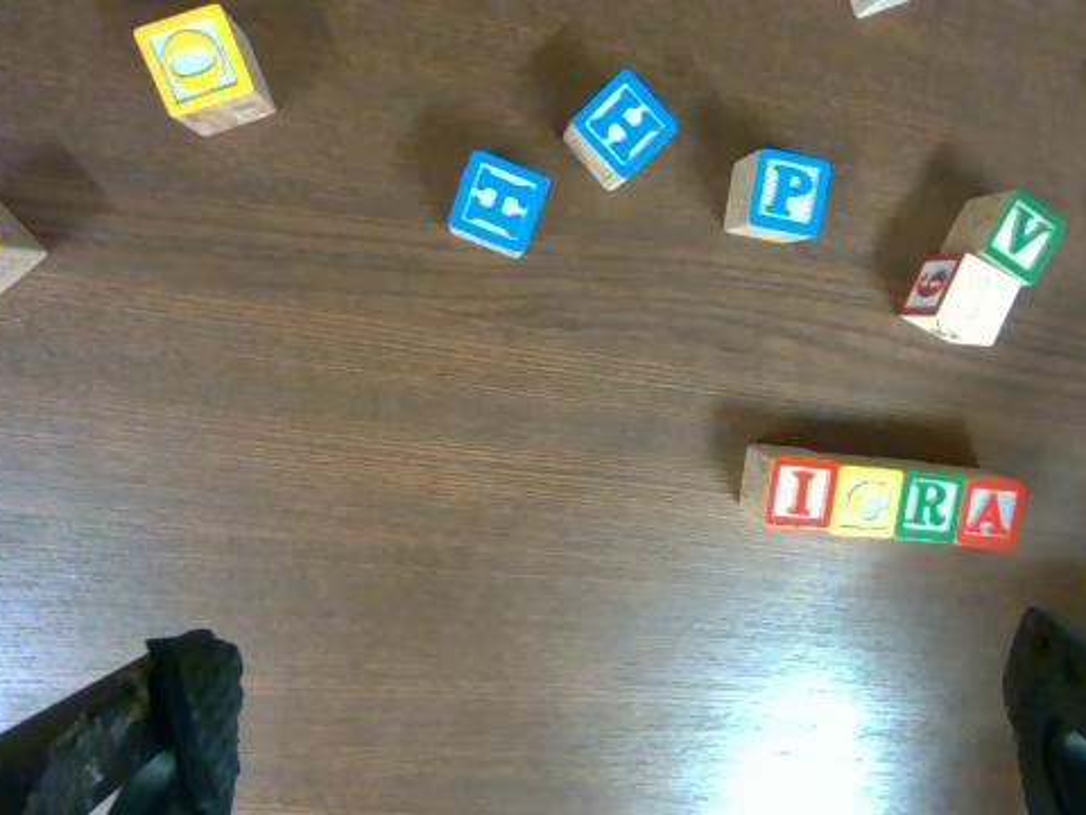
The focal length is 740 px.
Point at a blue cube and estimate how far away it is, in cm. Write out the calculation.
Pixel: (501, 191)
Edges: (482, 245), (515, 163)
Size in pixels = √((515 - 482)² + (245 - 163)²) = 88 px
Actual size ≈ 3.2 cm
Depth = focal length × actual size / size in pixels = 740 × 3.2 / 88 = 26.9 cm
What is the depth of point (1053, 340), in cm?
35.1
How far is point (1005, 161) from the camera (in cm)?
33.5
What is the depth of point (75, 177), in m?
0.27
